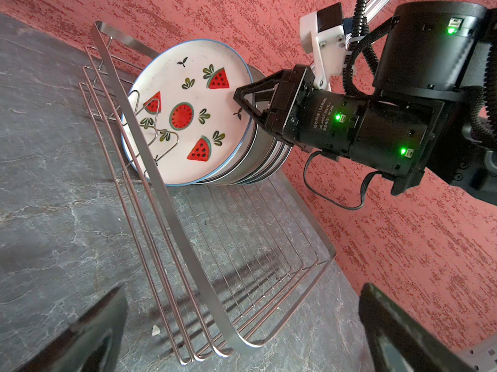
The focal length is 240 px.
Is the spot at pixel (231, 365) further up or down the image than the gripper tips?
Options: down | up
down
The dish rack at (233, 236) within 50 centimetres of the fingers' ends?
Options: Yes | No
Yes
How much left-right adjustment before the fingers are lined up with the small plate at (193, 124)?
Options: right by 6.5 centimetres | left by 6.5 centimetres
left by 6.5 centimetres
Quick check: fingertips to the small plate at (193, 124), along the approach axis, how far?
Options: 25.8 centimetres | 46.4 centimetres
25.8 centimetres
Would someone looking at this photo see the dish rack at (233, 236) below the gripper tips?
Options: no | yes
no
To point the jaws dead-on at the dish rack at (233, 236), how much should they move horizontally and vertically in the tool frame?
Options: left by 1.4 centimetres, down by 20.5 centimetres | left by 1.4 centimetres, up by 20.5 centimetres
left by 1.4 centimetres, down by 20.5 centimetres
